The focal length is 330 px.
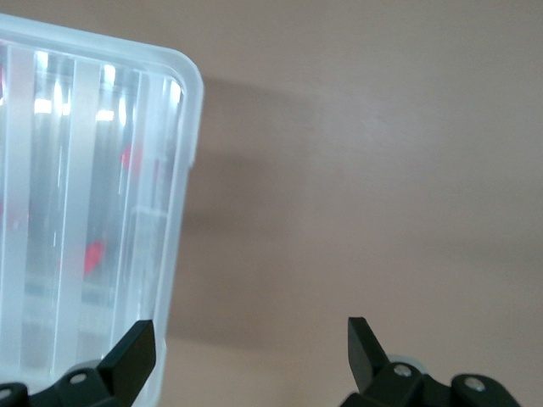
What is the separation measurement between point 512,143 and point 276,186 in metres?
0.358

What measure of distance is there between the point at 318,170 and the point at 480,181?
0.811 ft

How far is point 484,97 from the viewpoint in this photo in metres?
0.470

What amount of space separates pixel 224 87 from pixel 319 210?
229mm

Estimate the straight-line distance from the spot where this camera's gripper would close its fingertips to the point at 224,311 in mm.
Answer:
399

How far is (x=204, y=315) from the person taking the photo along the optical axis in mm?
541

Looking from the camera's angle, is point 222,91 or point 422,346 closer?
point 222,91

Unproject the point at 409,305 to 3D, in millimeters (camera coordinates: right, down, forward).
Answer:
(222, 165, 534)

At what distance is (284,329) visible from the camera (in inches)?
21.42

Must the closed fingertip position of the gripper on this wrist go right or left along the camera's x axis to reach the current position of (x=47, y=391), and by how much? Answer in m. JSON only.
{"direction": "left", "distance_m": 0.062}

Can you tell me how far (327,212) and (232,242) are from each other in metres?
0.155

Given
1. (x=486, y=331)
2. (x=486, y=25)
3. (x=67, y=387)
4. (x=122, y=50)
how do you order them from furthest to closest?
(x=486, y=331)
(x=486, y=25)
(x=122, y=50)
(x=67, y=387)

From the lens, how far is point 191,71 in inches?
11.86

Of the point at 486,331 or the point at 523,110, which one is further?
the point at 486,331

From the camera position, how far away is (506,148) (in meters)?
0.484

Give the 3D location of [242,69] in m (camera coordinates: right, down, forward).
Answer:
(-0.045, -0.193, 0.465)

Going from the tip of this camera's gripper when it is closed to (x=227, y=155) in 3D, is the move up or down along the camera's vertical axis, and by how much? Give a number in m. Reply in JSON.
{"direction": "up", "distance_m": 0.133}

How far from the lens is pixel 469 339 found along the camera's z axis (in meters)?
0.545

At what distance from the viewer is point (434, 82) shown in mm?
467

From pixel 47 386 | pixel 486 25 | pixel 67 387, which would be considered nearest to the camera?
pixel 67 387

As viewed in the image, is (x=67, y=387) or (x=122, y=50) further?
(x=122, y=50)

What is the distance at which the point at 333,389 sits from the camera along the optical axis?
566 mm

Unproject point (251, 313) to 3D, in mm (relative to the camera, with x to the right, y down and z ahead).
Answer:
(-36, 178, 539)

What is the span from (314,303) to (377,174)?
0.752 ft

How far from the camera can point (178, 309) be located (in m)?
0.539

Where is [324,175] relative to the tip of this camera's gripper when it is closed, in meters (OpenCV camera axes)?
(0.087, -0.104, 0.330)

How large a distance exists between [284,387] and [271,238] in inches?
10.67
